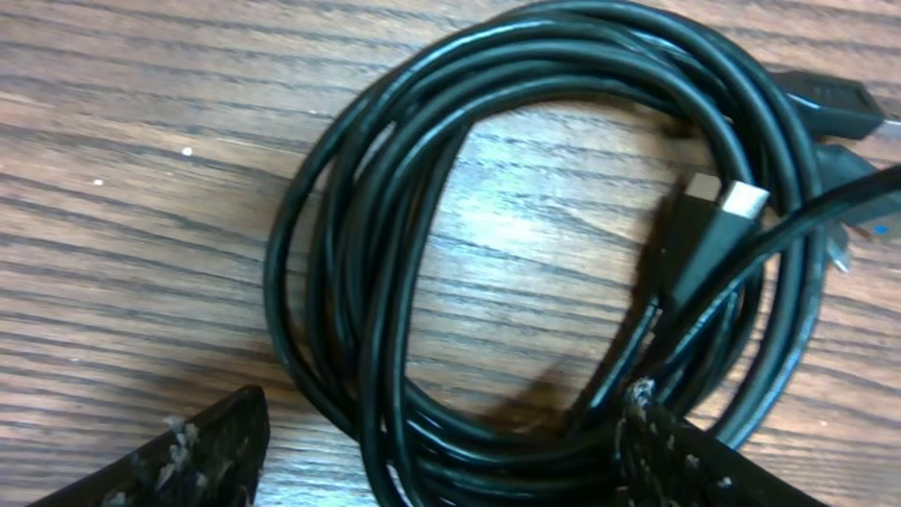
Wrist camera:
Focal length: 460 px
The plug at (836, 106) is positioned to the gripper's right.
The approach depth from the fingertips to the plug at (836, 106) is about 5.5 cm.
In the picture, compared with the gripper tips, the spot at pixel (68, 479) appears lower.
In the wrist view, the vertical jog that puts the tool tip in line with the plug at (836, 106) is 5.5 cm up.
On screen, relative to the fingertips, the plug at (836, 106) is higher.
